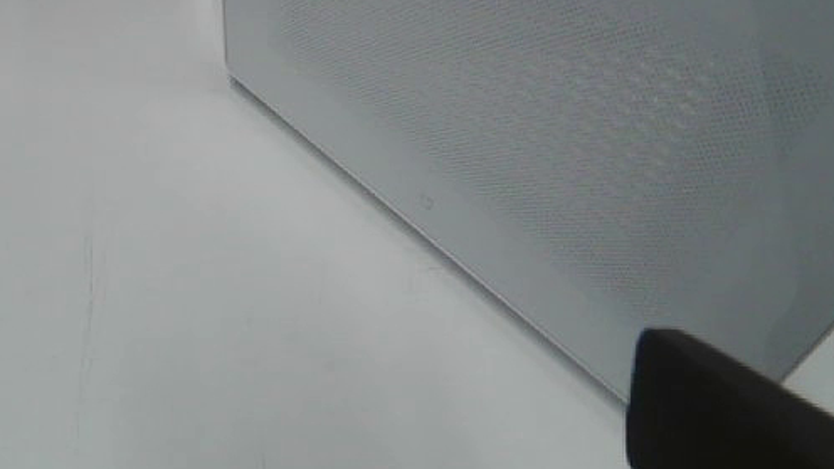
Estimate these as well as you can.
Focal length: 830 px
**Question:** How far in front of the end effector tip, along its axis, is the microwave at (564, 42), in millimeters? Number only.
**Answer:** 217

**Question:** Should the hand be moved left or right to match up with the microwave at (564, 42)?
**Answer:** right

